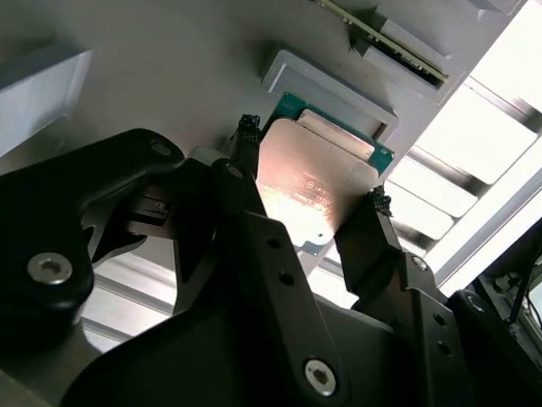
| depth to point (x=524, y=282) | 97.3 centimeters. |
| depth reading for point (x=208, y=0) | 15.9 centimeters. |
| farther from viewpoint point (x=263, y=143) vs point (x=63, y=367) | Point (x=263, y=143). |
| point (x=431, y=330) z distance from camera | 8.7 centimeters. |
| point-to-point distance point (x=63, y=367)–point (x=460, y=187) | 19.7 centimeters. |
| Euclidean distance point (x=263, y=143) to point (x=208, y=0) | 6.7 centimeters. |
